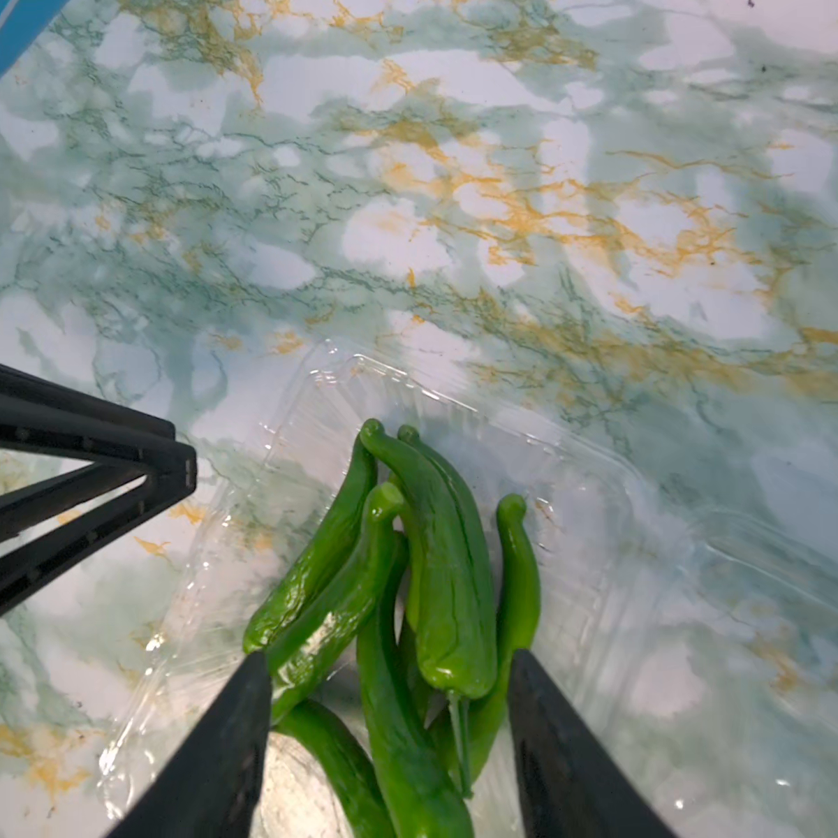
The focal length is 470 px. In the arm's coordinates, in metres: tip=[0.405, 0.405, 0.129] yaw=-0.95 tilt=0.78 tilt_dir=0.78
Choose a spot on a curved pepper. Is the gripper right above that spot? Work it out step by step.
Curved pepper: pixel (329, 548)
Where the gripper would land: (405, 634)
Offset right in the image ≈ -0.032 m
Offset up in the image ≈ 0.027 m
Image right, in the arm's axes = (cos(yaw), sin(yaw)) = (cos(-0.95), sin(-0.95)) = (0.582, -0.813)
Image up, in the arm's axes = (-sin(yaw), cos(yaw)) = (0.813, 0.582)
Move = offset right × image right + offset up × image up = -0.032 × (0.582, -0.813) + 0.027 × (0.813, 0.582) = (0.003, 0.042) m
Goal = tip + move = (0.405, 0.405) + (0.003, 0.042) = (0.408, 0.447) m
Distance to move = √(0.003² + 0.042²) = 0.042 m
Lined up (within 0.02 m)? 0.042 ≥ 0.02, so no
